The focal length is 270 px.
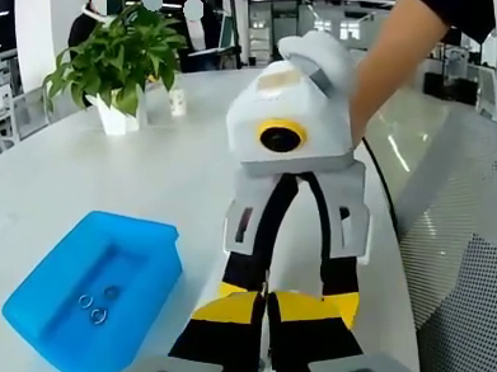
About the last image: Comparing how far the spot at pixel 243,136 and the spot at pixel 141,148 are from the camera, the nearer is the spot at pixel 243,136.
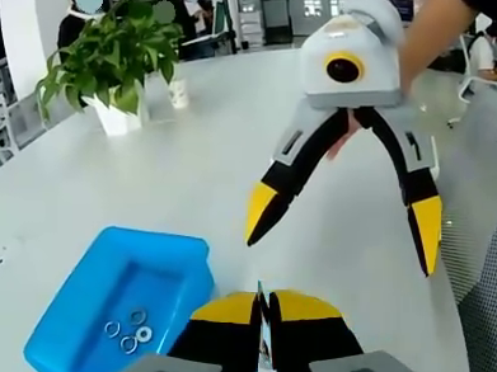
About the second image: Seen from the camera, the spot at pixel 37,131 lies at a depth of 188.6 cm.
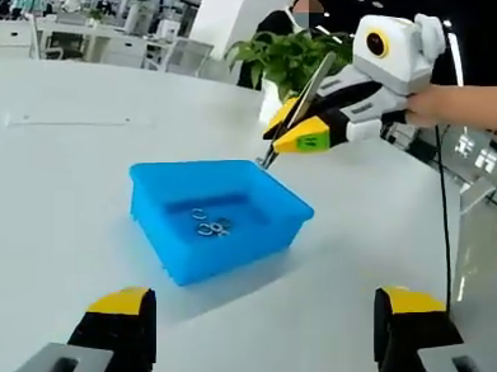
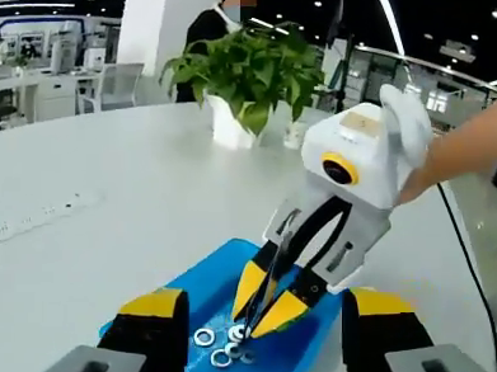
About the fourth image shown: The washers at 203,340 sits 20.3 cm from the camera.
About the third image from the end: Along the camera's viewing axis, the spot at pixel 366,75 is 15.8 cm out.
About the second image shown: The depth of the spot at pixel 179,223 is 32.1 cm.
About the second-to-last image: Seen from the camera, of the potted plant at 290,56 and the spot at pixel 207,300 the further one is the potted plant at 290,56.
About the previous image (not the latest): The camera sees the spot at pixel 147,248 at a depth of 23.1 cm.
